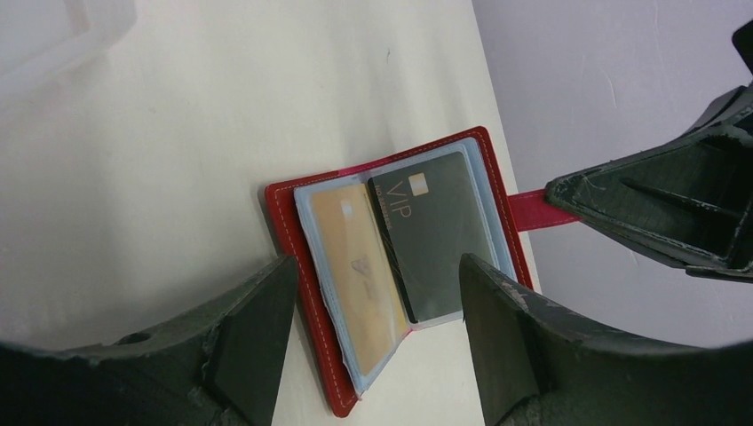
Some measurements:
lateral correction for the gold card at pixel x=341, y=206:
left
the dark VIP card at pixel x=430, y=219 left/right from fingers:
right: 2.6 centimetres
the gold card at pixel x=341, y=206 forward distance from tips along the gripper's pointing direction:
3.5 centimetres
